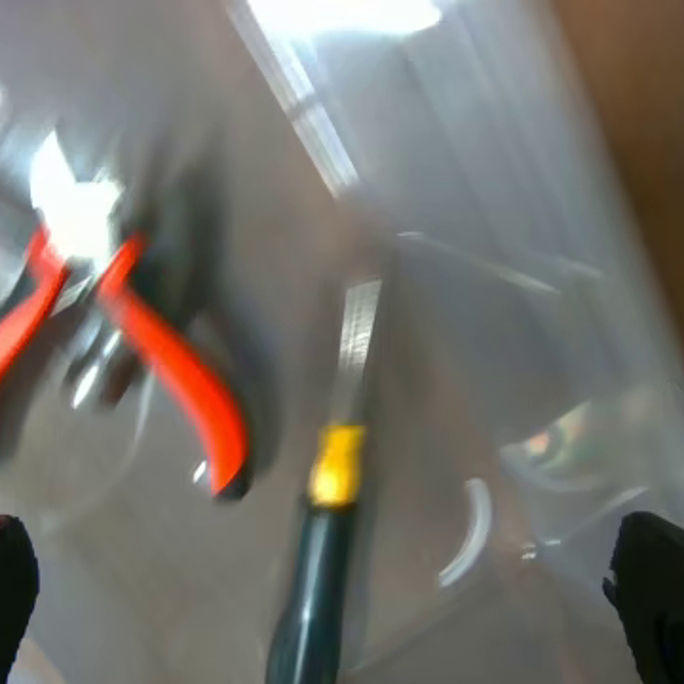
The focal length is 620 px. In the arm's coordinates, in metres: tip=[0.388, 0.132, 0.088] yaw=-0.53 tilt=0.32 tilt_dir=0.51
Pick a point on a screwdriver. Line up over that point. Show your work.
Screwdriver: pixel (320, 626)
Spot straight below the gripper: (259, 403)
Offset right in the image ≈ 0.019 m
Offset up in the image ≈ -0.077 m
Image right, in the arm's axes = (cos(yaw), sin(yaw)) = (cos(-0.53), sin(-0.53)) = (0.863, -0.506)
Image up, in the arm's axes = (-sin(yaw), cos(yaw)) = (0.506, 0.863)
Move = offset right * image right + offset up * image up = 0.019 * (0.863, -0.506) + (-0.077) * (0.506, 0.863) = (-0.023, -0.076) m
New position = tip + move = (0.388, 0.132) + (-0.023, -0.076) = (0.365, 0.056) m
Distance to move = sqrt((-0.023)^2 + (-0.076)^2) = 0.079 m
Already lined up (within 0.02 m)? 0.079 >= 0.02, so no
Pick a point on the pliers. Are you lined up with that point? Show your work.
Pliers: pixel (109, 268)
Spot straight below the gripper: (259, 403)
Offset right in the image ≈ -0.042 m
Offset up in the image ≈ 0.042 m
Image right, in the arm's axes = (cos(yaw), sin(yaw)) = (cos(-0.53), sin(-0.53)) = (0.863, -0.506)
Image up, in the arm's axes = (-sin(yaw), cos(yaw)) = (0.506, 0.863)
Move = offset right * image right + offset up * image up = -0.042 * (0.863, -0.506) + 0.042 * (0.506, 0.863) = (-0.015, 0.057) m
New position = tip + move = (0.388, 0.132) + (-0.015, 0.057) = (0.373, 0.189) m
Distance to move = sqrt((-0.015)^2 + 0.057^2) = 0.059 m
Lined up (within 0.02 m)? 0.059 >= 0.02, so no
